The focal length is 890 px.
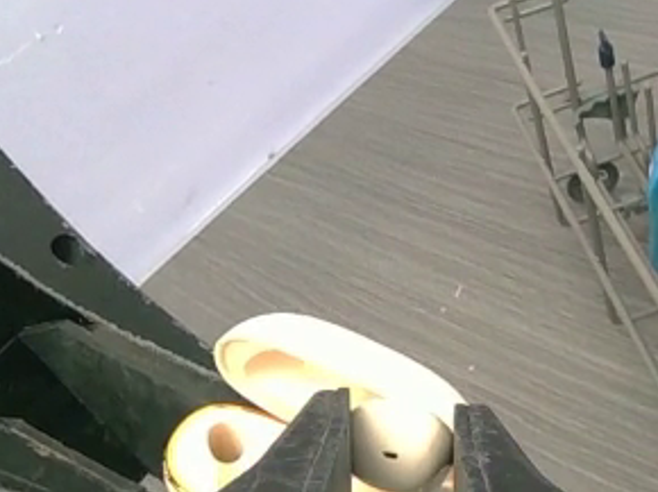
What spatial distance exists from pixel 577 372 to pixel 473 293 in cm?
10.0

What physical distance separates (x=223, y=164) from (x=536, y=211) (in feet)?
1.066

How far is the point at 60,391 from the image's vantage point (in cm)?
20.8

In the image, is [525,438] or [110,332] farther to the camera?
[525,438]

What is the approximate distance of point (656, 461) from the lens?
44.6cm

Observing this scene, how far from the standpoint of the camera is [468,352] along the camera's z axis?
1.789ft

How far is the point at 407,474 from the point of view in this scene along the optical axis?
14.1 cm

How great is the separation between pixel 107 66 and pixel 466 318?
35.7cm

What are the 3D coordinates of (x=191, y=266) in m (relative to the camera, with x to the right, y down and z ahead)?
(-0.106, 0.017, 0.709)

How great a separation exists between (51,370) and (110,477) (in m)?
0.052

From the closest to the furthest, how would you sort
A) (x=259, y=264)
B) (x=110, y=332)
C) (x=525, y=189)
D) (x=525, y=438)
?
(x=110, y=332), (x=525, y=438), (x=525, y=189), (x=259, y=264)

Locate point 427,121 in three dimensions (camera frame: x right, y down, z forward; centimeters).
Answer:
(8.1, -10.1, 73.0)

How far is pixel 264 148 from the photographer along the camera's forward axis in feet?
2.799

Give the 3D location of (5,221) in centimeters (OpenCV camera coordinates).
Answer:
(-6.6, -0.5, 19.1)

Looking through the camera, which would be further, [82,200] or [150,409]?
[82,200]

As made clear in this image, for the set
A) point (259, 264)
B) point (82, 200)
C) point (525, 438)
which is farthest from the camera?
point (82, 200)

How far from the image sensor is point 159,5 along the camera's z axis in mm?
738

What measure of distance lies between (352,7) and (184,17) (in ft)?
0.605

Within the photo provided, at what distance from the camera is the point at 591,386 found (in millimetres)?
494

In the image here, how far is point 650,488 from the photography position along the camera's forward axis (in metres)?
0.437

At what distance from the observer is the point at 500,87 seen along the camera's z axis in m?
0.728

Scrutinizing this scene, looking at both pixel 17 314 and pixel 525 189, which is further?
pixel 525 189

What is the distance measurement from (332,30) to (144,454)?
2.304ft
